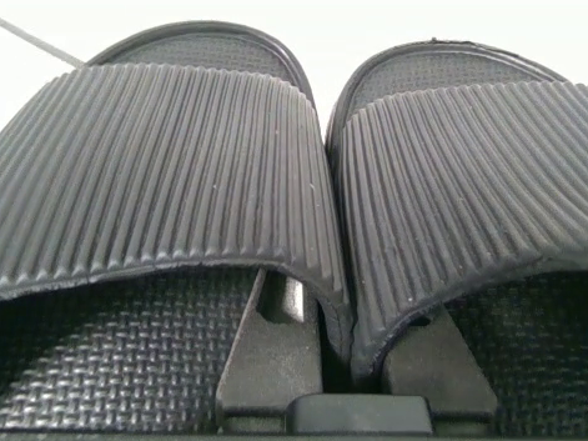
Depth reading at the spot at (182, 44)?
(A) 36 cm
(B) 23 cm
(C) 9 cm
(D) 15 cm

(D)

depth from camera for the spot at (395, 73)
(A) 21 cm
(B) 6 cm
(C) 14 cm
(D) 9 cm

(C)

What is the depth value of the spot at (437, 59)?
(A) 14 cm
(B) 7 cm

(A)

Say the depth of the spot at (210, 45).
(A) 15 cm
(B) 79 cm
(C) 45 cm
(D) 26 cm

(A)

